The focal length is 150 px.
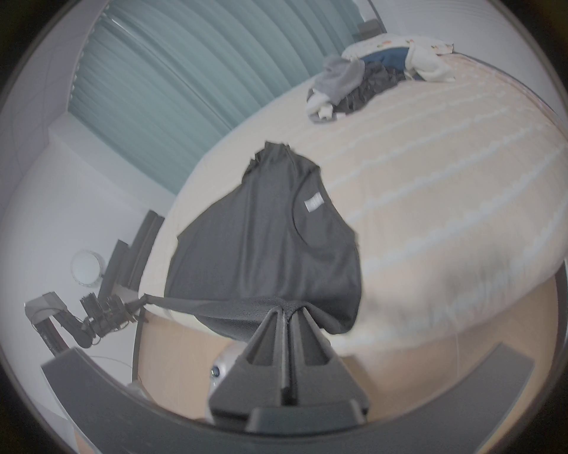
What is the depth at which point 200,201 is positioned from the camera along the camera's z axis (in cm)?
64.1

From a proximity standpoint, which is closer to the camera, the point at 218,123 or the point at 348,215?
the point at 348,215

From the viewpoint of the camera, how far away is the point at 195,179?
1.027 metres

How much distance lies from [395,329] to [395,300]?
31mm

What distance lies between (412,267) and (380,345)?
89mm

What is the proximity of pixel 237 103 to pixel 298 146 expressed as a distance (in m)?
1.434

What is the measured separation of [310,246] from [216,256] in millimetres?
242

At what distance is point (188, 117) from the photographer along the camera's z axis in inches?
51.74

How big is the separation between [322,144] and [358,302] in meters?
0.335

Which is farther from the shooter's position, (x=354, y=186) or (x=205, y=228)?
(x=205, y=228)

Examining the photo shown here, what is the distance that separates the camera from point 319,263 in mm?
192

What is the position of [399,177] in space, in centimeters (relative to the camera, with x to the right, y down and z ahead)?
(17.0, -7.3, 18.7)

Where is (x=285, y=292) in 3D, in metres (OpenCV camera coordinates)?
(0.003, 0.090, 0.199)

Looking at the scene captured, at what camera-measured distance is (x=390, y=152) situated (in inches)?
8.38

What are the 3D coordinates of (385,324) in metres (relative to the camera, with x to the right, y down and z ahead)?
(0.106, 0.101, 0.124)

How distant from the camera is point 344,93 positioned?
0.945ft

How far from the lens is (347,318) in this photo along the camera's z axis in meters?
0.145

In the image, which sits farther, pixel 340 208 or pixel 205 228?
pixel 205 228

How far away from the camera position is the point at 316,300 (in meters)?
0.173

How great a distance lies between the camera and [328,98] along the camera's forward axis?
1.008 ft

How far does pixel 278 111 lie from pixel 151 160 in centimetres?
219.1

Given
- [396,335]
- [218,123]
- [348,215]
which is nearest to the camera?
[396,335]

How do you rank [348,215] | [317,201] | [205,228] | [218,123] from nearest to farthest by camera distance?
[348,215]
[317,201]
[205,228]
[218,123]
